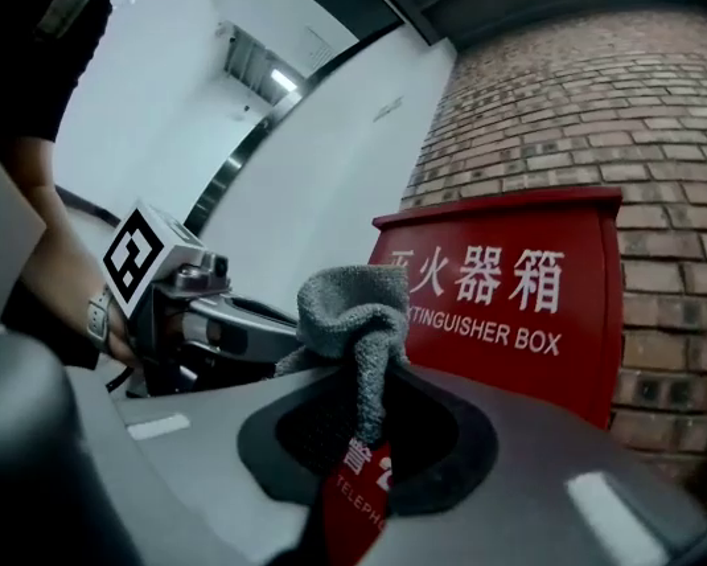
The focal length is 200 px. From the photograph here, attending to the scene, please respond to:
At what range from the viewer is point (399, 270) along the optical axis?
113 millimetres

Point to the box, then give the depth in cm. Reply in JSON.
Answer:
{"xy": [537, 331], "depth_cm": 12.8}

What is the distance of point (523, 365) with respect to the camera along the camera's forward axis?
127 millimetres

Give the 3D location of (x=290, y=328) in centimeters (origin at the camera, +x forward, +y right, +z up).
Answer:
(15.1, -4.8, -3.5)

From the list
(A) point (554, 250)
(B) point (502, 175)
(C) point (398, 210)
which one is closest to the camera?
(A) point (554, 250)

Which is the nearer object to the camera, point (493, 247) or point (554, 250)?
point (554, 250)

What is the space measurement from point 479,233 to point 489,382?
161 millimetres

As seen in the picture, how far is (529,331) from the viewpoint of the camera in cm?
13.3

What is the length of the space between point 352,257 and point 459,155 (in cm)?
50.7

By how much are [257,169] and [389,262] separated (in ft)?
1.802

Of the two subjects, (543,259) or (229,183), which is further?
(229,183)

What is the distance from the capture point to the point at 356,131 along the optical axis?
702 mm

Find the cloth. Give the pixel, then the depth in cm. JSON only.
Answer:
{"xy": [349, 310], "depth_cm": 10.9}

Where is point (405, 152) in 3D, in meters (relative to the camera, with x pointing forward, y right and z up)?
(0.714, 0.207, 0.542)

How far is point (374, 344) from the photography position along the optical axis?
4.00 inches

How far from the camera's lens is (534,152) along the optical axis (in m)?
0.331

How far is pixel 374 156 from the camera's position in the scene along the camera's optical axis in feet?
2.248

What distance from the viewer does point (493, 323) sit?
0.160m

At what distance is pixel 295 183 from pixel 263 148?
0.156 metres
